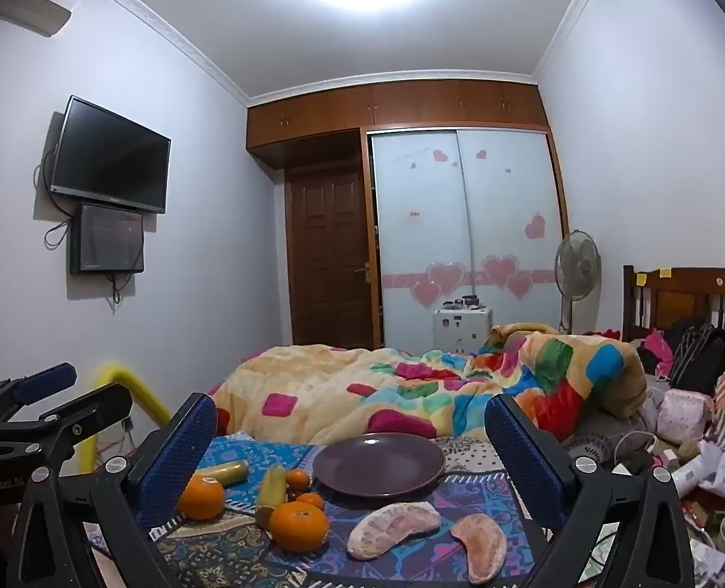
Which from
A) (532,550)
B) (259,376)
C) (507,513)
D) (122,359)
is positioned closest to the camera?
(532,550)

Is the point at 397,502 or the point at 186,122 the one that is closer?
the point at 397,502

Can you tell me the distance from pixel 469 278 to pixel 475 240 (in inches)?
11.07

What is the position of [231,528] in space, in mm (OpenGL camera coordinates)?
(-151, -274, -273)

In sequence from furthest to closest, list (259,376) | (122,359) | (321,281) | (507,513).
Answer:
(321,281), (122,359), (259,376), (507,513)

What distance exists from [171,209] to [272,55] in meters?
1.38

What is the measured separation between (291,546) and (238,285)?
2285 millimetres

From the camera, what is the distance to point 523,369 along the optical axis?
2.813 feet

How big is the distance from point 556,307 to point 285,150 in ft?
8.46

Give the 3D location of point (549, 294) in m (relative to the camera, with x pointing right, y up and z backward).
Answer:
(1.399, 0.010, -2.086)

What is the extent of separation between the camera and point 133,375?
116.4 centimetres

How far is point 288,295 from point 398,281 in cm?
125.7

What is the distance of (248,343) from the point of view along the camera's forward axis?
2411 millimetres

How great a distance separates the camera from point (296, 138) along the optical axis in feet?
7.75

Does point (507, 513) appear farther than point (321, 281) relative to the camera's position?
No

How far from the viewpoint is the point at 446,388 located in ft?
2.78

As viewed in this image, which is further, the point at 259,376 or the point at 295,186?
the point at 295,186

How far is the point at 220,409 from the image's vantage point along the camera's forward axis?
0.82 m

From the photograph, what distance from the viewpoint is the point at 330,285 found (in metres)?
3.01

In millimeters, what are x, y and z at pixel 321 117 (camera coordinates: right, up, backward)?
(-318, 1451, -2309)

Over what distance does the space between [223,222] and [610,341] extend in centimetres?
230.9

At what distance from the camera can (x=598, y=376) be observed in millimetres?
559

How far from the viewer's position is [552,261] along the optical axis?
2081 millimetres
